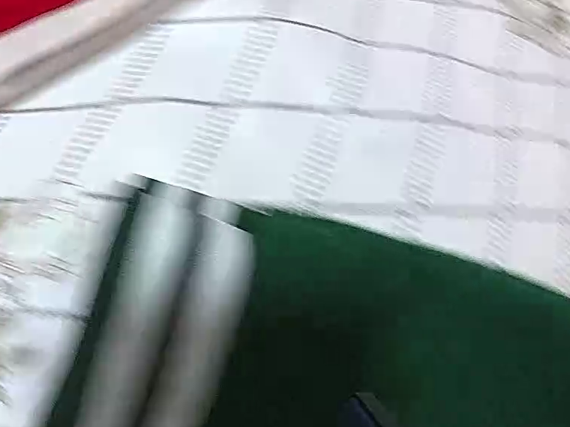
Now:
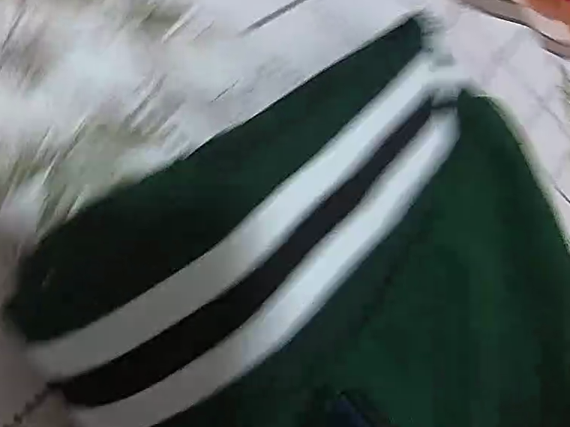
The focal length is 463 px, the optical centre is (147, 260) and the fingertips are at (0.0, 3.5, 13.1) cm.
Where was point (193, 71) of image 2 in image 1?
[27, 250]
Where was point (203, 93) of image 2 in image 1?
[39, 264]
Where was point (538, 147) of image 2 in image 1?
[462, 56]
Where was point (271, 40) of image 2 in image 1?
[95, 173]
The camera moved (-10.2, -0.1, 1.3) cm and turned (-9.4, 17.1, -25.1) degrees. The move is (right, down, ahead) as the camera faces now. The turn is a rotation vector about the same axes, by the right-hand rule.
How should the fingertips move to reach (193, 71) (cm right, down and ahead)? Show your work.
In image 1: (27, 250)
Lens distortion: noticeable, but triangulation still works here
Corrected for the turn = (27, 250) rotated by (9.4, -17.1, 25.1) degrees = (-102, 77)
Shift in x = -102 - 193 = -295 px
Pixels from centre = -102 - 147 = -249 px
Depth = (focal length * move right - pixels from centre * move ahead) / shift = (463 * (-10.2) - (-249) * 1.3) / (-295) = (-4722.6 - (-323.7)) / (-295) = -4398.9 / (-295) = 14.9 cm
Right of the camera ~ 1.6 cm
Down from the camera ~ -6.5 cm
Offset = (right, down, depth) - fingertips = (1.6, -6.5, 14.9) - (0.0, 3.5, 13.1) = (1.6, -10.0, 1.8) cm
If I closed now, would that point be between the fingertips? no
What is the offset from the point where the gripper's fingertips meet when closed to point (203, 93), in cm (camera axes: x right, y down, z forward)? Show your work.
In image 1: (39, 264)
Lens distortion: small
Corrected for the turn = (39, 264) rotated by (9.4, -17.1, 25.1) degrees = (-94, 99)
Shift in x = -94 - 203 = -297 px
Pixels from centre = -94 - 147 = -241 px
Depth = (focal length * move right - pixels from centre * move ahead) / shift = (463 * (-10.2) - (-241) * 1.3) / (-297) = (-4722.6 - (-313.3)) / (-297) = -4409.3 / (-297) = 14.8 cm
Right of the camera ~ 1.9 cm
Down from the camera ~ -5.6 cm
Offset = (right, down, depth) - fingertips = (1.9, -5.6, 14.8) - (0.0, 3.5, 13.1) = (1.9, -9.1, 1.7) cm
If I closed now, would that point be between the fingertips? no
